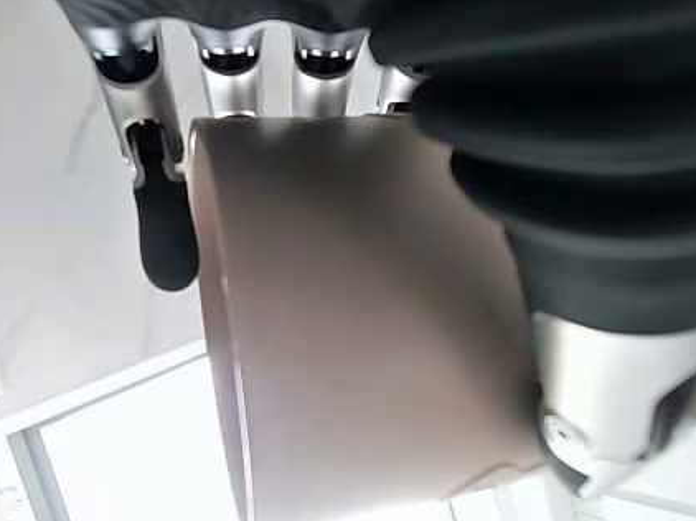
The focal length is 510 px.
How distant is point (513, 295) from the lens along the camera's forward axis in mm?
100

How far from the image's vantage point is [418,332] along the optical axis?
96 mm

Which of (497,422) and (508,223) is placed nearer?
(508,223)

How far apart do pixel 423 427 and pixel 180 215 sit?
0.246 feet

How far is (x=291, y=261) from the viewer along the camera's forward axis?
9.3 centimetres

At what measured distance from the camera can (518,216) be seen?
0.066 metres

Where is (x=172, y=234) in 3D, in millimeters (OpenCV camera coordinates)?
(-44, -6, 124)

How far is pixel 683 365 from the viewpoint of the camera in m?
0.077

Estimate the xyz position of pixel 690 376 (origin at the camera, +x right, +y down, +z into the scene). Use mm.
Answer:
(50, 17, 79)

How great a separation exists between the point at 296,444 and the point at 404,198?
0.165 ft

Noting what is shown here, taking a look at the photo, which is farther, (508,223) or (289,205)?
(289,205)

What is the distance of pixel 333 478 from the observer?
0.096 meters

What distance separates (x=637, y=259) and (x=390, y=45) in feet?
0.132

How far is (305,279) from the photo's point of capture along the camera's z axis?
3.66 inches

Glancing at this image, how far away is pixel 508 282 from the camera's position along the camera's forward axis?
10.0cm

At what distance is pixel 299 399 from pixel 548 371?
1.66 inches

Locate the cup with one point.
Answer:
(357, 332)

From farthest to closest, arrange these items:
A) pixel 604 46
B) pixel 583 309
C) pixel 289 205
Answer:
1. pixel 289 205
2. pixel 583 309
3. pixel 604 46
